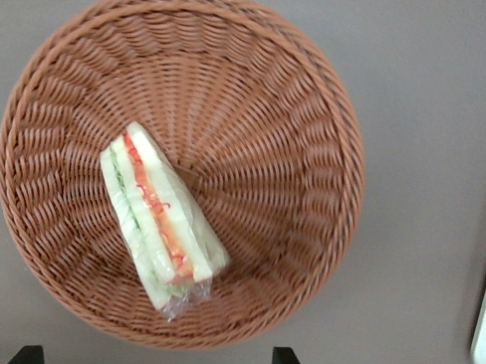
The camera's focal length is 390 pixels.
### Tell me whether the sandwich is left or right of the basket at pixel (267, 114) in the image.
Left.

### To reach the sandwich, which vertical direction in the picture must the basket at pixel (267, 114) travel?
Down.

